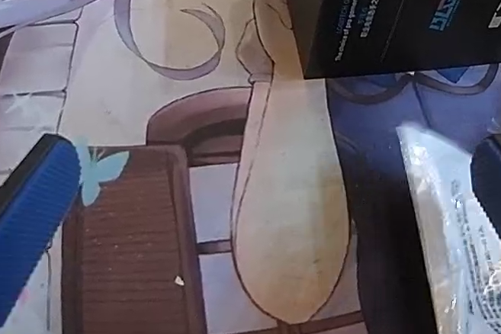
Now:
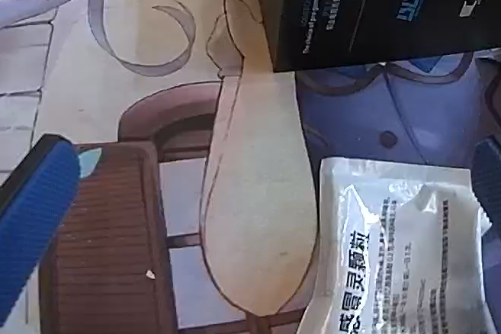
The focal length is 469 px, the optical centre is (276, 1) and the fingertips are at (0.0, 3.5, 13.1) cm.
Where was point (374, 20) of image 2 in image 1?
[406, 29]
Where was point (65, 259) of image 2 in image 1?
[90, 265]
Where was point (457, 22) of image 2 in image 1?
[484, 33]
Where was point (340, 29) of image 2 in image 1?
[374, 37]
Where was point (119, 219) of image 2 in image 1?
[147, 224]
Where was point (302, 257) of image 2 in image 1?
[333, 265]
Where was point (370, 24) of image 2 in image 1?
[403, 32]
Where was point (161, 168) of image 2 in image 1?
[191, 172]
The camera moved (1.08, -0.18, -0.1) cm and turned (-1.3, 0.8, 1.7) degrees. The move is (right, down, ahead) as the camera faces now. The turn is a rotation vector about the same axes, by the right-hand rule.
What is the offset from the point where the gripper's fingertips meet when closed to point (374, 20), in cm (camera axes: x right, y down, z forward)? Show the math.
Match in image 1: (406, 29)
Lens distortion: too large to triangulate
Depth ~ 17.8 cm
Right of the camera = (x - centre x) * depth / focal length = (374 - 276) * 17.8 / 469 = 3.7 cm
Down from the camera = (y - centre y) * depth / focal length = (20 - 1) * 17.8 / 469 = 0.7 cm
From the fingertips = (right, down, depth) - fingertips = (3.7, 0.7, 17.8) - (0.0, 3.5, 13.1) = (3.7, -2.8, 4.7) cm
Between the fingers? no
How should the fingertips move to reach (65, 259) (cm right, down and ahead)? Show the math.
Match in image 1: (90, 265)
Lens distortion: too large to triangulate
Depth ~ 12.5 cm
Right of the camera ~ -6.9 cm
Down from the camera ~ 8.4 cm
From the fingertips = (right, down, depth) - fingertips = (-6.9, 8.4, 12.5) - (0.0, 3.5, 13.1) = (-6.9, 4.9, -0.6) cm
Between the fingers? no
